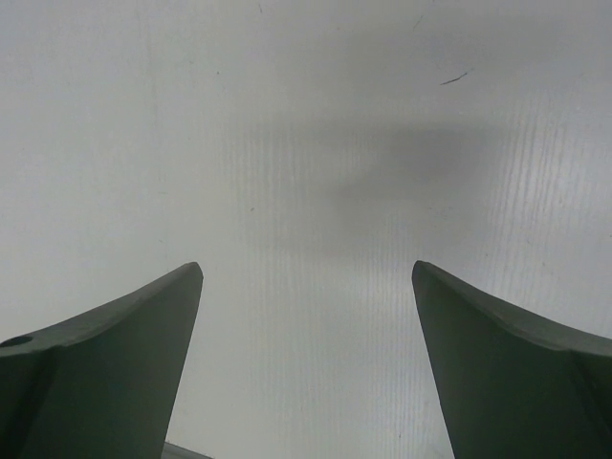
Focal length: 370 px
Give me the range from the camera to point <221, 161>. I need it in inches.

11.0 inches from the camera.

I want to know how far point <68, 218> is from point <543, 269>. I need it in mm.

The distance is about 407 millimetres.

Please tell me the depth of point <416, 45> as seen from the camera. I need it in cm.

21.7 centimetres.

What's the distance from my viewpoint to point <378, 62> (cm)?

22.6 centimetres.

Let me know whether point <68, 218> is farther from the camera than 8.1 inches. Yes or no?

yes

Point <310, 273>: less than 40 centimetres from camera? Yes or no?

yes

